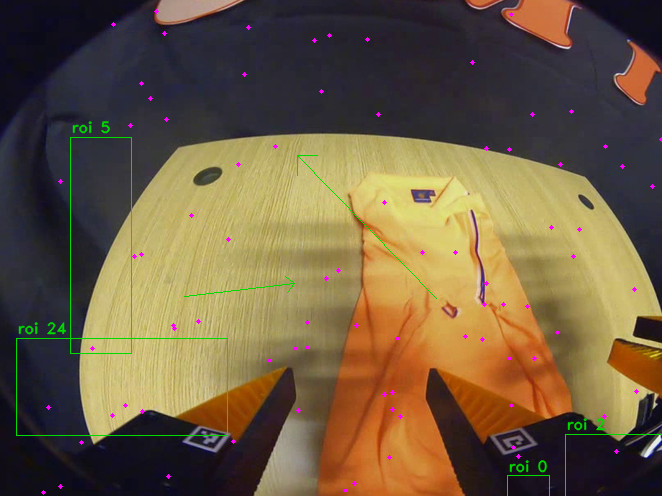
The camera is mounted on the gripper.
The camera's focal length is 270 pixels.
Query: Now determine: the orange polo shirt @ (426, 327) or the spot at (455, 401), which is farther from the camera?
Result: The orange polo shirt @ (426, 327).
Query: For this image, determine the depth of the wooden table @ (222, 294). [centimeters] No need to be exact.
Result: 30 centimeters.
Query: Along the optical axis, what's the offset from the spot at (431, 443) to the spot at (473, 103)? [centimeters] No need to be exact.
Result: 21 centimeters.
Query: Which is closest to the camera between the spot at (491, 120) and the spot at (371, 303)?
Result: The spot at (371, 303).
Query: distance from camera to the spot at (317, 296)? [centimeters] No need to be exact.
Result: 30 centimeters.
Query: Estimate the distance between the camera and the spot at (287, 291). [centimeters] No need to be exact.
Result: 30 centimeters.
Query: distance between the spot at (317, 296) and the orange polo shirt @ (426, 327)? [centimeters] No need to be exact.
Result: 13 centimeters.
